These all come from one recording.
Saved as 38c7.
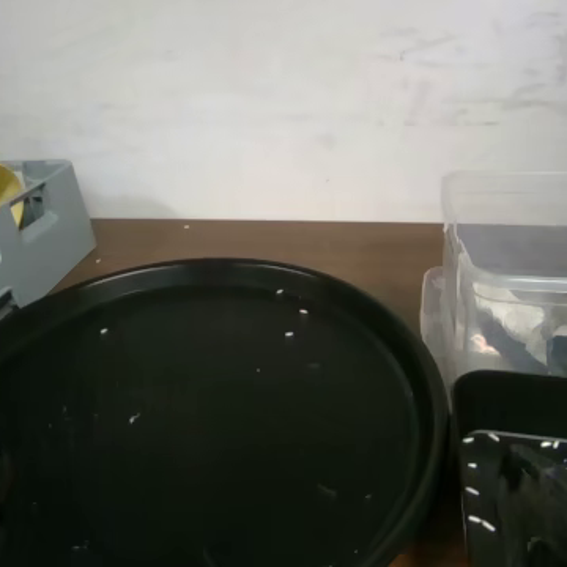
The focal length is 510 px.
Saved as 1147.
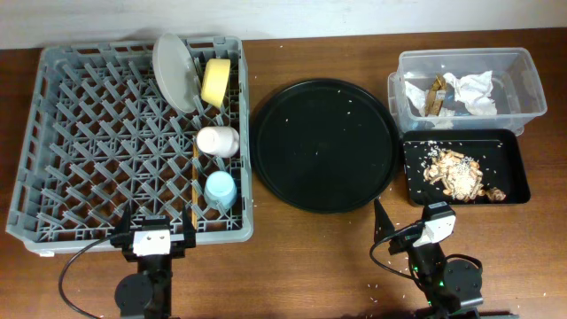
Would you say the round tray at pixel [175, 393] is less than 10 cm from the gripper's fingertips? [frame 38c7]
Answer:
No.
